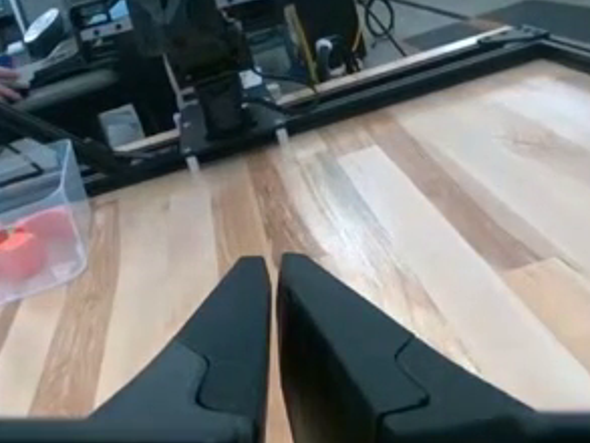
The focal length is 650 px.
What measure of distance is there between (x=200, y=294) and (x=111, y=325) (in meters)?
0.070

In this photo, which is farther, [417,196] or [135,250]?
[135,250]

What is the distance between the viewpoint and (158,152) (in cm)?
75.7

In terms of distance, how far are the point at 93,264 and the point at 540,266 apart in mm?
370

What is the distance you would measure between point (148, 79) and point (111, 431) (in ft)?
3.804

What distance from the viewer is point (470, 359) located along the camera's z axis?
36.5cm

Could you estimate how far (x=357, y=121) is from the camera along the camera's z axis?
74.6cm

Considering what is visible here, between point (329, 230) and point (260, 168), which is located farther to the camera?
point (260, 168)

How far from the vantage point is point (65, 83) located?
1.170 m

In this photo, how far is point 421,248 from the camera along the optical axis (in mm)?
474

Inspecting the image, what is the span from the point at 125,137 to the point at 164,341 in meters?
0.770

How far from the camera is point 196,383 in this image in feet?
0.211

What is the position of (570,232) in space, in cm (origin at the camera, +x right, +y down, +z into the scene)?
(17.5, 0.6, 44.8)

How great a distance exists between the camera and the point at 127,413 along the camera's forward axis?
0.192 feet

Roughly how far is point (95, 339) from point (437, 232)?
10.21 inches

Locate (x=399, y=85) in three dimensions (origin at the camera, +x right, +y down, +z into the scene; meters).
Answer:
(0.119, -0.160, 0.778)

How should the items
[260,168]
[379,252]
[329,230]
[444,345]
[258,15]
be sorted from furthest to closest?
[260,168] > [258,15] > [329,230] > [379,252] > [444,345]

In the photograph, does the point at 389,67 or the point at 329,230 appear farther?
the point at 389,67

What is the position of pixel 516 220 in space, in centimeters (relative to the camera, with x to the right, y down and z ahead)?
(15.2, -0.2, 47.9)

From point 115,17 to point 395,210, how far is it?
0.978 feet

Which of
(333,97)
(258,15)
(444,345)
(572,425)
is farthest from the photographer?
(333,97)

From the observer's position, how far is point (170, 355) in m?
0.070

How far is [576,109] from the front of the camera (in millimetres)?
618
